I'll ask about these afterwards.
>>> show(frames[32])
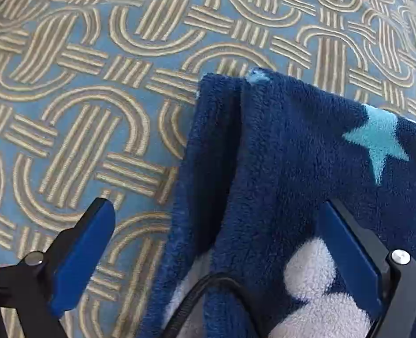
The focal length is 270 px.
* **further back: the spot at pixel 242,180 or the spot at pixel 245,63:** The spot at pixel 245,63.
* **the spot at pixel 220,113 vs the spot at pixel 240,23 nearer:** The spot at pixel 220,113.
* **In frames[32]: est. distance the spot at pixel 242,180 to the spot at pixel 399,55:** 0.217 m.
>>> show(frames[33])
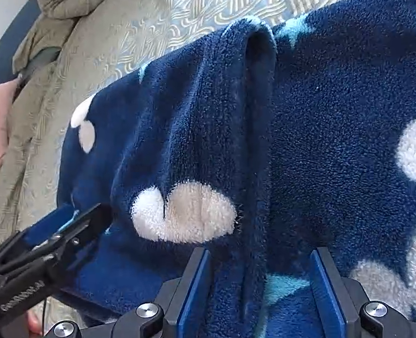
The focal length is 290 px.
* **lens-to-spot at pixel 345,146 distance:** 0.117 m.
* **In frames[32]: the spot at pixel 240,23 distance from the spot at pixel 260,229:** 0.144 m.
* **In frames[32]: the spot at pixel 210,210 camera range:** 0.126 m.
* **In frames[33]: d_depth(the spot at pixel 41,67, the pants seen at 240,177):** 0.801 m.
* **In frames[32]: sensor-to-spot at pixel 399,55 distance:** 0.198 m.
